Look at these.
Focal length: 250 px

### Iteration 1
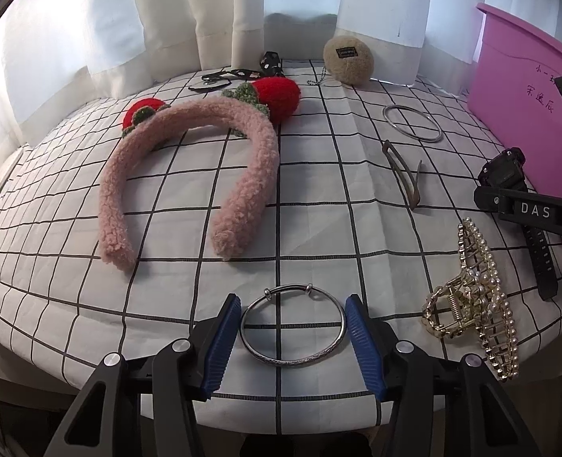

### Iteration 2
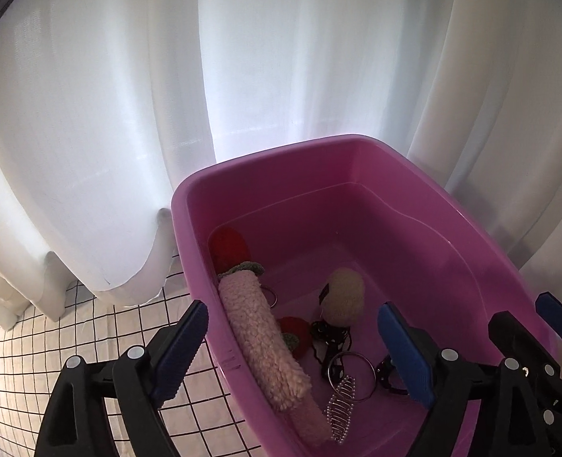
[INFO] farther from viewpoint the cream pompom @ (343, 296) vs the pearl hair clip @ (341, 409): cream pompom
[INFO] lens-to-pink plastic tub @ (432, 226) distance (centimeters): 23
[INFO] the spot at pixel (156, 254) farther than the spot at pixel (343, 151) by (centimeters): 5
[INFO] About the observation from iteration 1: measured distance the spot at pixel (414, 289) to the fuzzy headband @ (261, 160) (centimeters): 12
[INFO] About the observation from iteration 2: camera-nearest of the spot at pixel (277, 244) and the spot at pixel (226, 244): spot at pixel (226, 244)
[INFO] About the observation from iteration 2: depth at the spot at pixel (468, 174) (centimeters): 32
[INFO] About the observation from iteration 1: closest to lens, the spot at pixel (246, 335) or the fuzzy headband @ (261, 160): spot at pixel (246, 335)
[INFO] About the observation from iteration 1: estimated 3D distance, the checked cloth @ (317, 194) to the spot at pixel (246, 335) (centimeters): 10
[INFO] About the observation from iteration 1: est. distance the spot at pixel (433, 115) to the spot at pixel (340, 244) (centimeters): 24
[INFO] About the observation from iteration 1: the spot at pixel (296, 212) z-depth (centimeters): 16
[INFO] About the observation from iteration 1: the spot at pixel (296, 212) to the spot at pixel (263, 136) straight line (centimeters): 6
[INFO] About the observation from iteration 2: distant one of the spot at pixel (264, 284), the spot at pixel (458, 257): spot at pixel (264, 284)
